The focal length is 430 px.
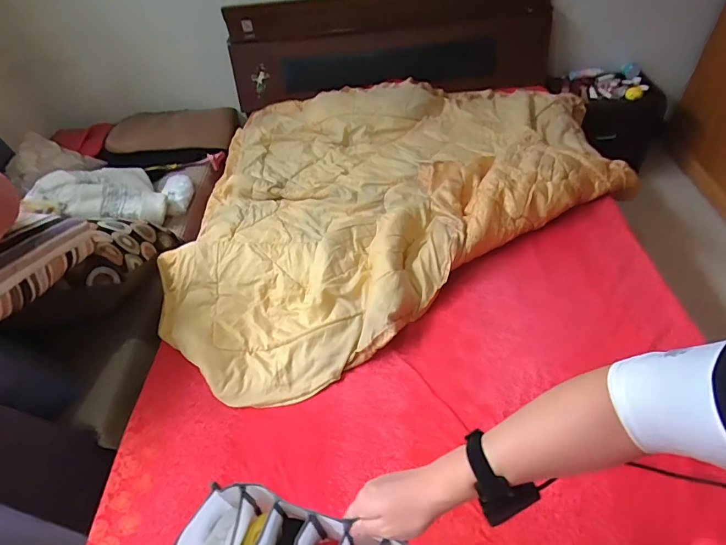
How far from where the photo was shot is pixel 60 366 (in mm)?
1295

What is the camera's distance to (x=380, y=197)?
171.1cm

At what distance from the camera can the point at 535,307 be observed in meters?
1.287

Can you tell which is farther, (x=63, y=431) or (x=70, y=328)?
(x=70, y=328)

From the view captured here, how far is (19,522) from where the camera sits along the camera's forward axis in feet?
3.489

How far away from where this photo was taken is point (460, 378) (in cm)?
114.0

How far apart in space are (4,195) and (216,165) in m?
1.301

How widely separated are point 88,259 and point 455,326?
3.495 feet

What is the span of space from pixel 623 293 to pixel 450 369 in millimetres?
604

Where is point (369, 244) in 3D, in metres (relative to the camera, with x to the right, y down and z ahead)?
(0.021, -0.093, 1.404)

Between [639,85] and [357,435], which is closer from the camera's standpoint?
[357,435]

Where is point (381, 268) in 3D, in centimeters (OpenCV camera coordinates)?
(5.7, -1.1, 129.6)

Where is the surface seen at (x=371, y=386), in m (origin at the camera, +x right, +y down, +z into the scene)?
(0.023, 0.304, 1.144)

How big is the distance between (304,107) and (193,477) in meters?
1.836

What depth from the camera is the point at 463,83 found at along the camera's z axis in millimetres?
2429

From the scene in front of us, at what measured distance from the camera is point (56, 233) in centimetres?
110.1

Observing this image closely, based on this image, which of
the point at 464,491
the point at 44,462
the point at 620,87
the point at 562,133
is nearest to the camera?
the point at 464,491

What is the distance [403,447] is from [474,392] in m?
0.238

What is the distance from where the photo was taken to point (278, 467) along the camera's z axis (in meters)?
1.017

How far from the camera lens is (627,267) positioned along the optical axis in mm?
1361

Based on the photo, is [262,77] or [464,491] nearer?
[464,491]

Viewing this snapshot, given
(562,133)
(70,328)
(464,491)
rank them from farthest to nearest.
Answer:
(562,133) > (70,328) > (464,491)

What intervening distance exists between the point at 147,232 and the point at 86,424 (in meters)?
0.664
